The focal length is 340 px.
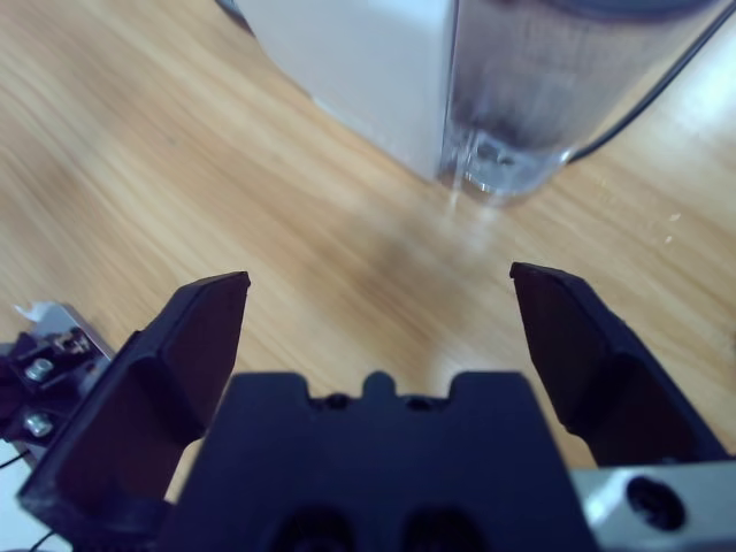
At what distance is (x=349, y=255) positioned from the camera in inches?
10.46

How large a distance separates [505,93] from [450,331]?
0.512 feet

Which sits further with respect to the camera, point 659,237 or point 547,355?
point 659,237

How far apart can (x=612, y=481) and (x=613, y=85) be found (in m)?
0.134

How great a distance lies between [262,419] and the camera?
54mm

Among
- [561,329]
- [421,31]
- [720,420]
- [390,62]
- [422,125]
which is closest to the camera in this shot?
[561,329]

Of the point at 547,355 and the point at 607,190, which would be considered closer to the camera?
the point at 547,355

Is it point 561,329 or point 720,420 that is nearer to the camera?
point 561,329

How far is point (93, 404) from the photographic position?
0.209 ft

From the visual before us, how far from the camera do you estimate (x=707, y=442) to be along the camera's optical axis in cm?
5.8

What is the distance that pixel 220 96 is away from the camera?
0.297 m

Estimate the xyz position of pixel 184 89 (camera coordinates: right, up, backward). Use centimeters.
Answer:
(-17.2, 18.1, -30.2)

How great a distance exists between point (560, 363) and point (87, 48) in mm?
483

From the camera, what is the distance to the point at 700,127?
9.46 inches

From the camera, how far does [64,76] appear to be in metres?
0.324

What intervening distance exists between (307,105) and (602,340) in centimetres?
28.7

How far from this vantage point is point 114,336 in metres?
0.285

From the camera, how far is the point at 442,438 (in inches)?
2.00

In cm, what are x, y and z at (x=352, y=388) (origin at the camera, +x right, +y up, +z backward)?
(-1.9, -7.2, -25.4)

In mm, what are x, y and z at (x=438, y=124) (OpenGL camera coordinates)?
(33, 91, -187)

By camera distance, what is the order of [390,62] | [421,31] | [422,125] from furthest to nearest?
[422,125], [390,62], [421,31]

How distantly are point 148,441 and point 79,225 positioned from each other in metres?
0.324

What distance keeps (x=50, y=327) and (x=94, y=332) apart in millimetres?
39
